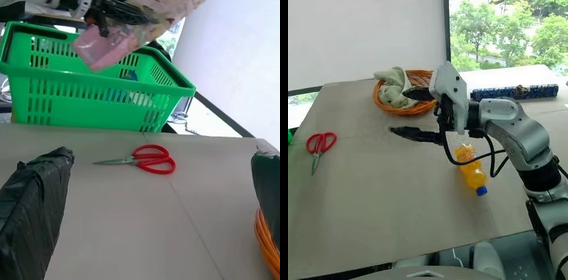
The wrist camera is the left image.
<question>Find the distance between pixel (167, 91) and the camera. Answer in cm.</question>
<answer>56.4 cm</answer>
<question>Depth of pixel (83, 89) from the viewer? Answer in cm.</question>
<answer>52.1 cm</answer>
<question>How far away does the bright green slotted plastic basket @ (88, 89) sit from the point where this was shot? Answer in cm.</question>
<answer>52.1 cm</answer>
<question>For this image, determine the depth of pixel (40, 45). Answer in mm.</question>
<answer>721 mm</answer>
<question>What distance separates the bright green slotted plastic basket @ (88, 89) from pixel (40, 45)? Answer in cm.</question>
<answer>30.8 cm</answer>
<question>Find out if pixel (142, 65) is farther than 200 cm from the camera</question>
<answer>no</answer>
